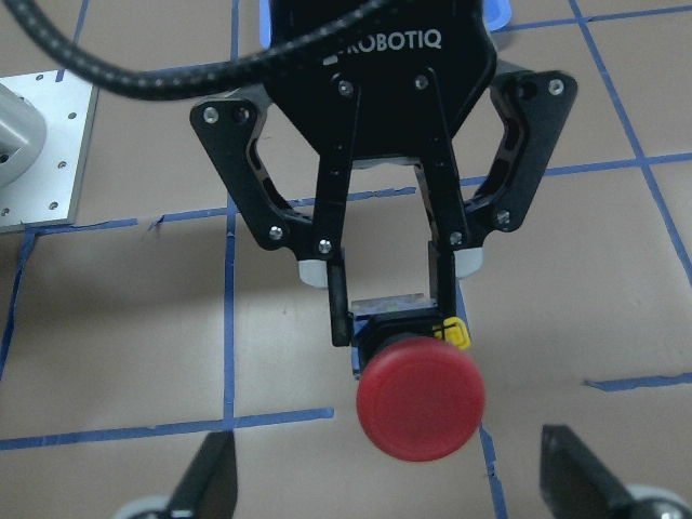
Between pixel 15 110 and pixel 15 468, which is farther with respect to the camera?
pixel 15 110

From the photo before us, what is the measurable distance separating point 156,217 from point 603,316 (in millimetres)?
496

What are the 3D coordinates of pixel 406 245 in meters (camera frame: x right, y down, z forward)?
(0.064, -0.017, 0.547)

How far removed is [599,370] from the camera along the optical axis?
1.566 ft

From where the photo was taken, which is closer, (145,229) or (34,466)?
(34,466)

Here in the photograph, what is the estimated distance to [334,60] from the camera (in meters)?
0.165

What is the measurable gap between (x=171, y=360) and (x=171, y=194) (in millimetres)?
204

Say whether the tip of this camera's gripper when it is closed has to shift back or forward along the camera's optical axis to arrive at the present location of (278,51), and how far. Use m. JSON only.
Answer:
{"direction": "back", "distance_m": 0.024}

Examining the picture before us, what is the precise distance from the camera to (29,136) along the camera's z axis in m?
0.613

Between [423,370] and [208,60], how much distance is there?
65.6 cm

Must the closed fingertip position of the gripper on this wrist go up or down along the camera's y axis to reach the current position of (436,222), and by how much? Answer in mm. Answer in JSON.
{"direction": "up", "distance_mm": 73}

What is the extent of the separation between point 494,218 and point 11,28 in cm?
85.9

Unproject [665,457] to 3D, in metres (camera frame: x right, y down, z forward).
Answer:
(0.281, 0.173, 0.441)

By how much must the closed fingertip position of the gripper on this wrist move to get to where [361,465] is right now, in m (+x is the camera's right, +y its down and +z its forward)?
(0.001, 0.127, 0.293)

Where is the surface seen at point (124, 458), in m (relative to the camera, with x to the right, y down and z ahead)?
(-0.208, 0.185, 0.469)

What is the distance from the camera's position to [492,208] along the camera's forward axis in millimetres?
195

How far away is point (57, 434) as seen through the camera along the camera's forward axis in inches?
19.00

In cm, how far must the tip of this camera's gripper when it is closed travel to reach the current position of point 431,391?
2.2

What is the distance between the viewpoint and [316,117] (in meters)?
0.176

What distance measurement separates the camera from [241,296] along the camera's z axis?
0.532 meters

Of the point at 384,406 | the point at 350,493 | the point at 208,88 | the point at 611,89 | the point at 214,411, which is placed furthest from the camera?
the point at 611,89

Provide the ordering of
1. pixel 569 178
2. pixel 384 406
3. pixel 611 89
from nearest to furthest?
1. pixel 384 406
2. pixel 569 178
3. pixel 611 89

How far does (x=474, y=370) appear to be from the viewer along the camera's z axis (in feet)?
0.524

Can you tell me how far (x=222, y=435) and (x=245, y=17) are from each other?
0.716 meters

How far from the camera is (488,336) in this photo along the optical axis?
49.8 cm

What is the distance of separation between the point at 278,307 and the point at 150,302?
0.139 metres

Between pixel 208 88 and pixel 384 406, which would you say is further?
pixel 384 406
